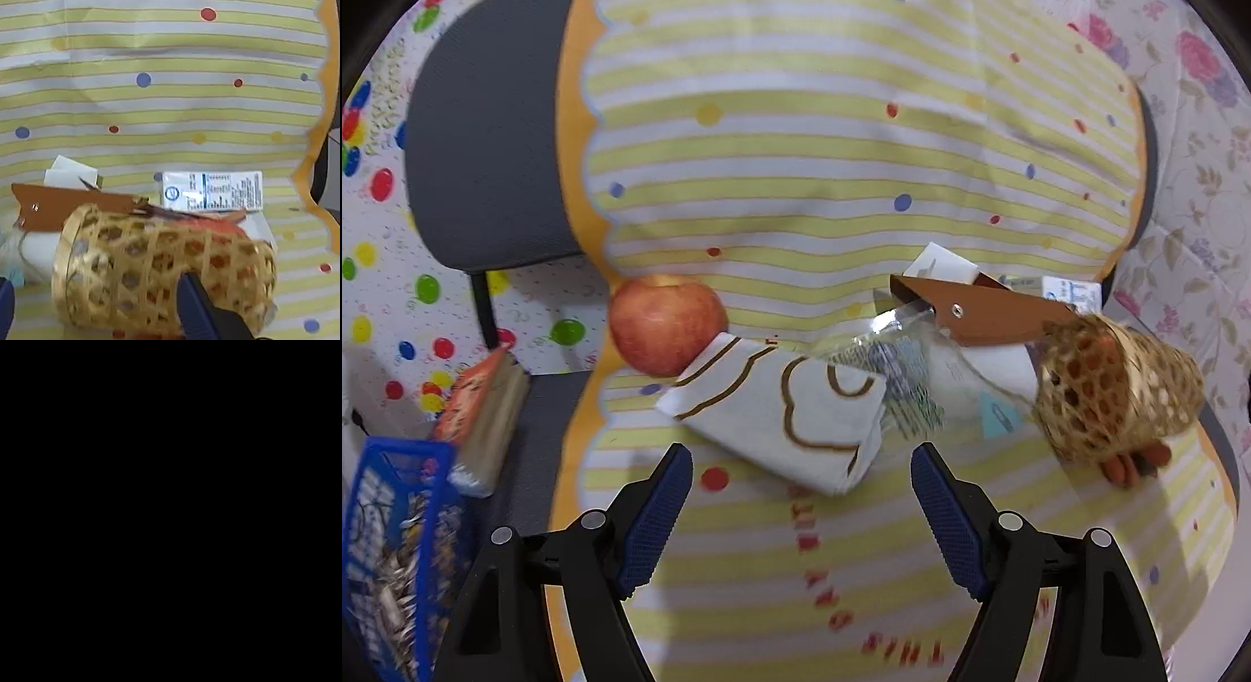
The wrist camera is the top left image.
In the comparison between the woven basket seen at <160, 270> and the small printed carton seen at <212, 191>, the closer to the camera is the woven basket.
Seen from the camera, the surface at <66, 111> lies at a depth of 32.2 centimeters.
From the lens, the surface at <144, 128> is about 34.9 centimeters away.
